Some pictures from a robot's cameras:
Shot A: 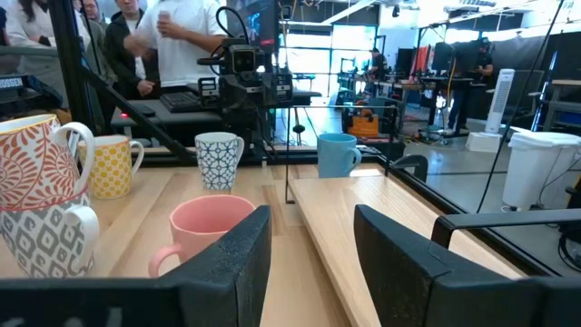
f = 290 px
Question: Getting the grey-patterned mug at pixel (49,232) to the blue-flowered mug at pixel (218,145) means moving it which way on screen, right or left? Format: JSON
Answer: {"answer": "right"}

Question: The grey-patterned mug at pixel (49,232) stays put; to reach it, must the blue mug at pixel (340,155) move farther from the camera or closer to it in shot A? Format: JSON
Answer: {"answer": "closer"}

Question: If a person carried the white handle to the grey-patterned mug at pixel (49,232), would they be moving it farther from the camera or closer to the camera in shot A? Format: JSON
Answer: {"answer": "closer"}

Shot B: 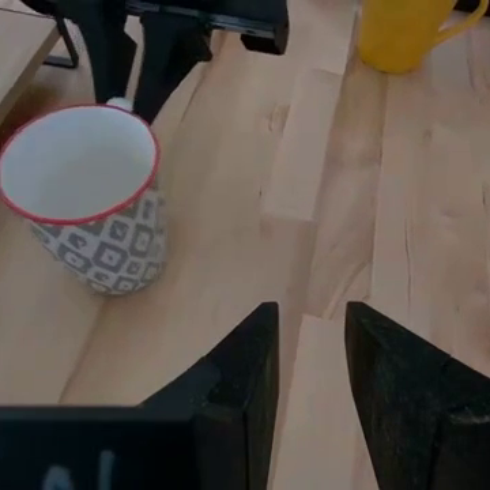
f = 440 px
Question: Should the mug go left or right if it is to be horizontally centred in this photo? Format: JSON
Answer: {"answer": "right"}

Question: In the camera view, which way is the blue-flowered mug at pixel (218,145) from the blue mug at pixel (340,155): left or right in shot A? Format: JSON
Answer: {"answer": "left"}

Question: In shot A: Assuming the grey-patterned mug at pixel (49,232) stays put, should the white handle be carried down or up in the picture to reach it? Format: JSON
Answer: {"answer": "down"}

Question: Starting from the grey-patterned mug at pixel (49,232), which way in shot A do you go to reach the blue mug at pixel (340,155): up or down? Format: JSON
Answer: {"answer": "up"}

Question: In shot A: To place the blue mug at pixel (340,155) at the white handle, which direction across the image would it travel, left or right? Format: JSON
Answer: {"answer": "left"}

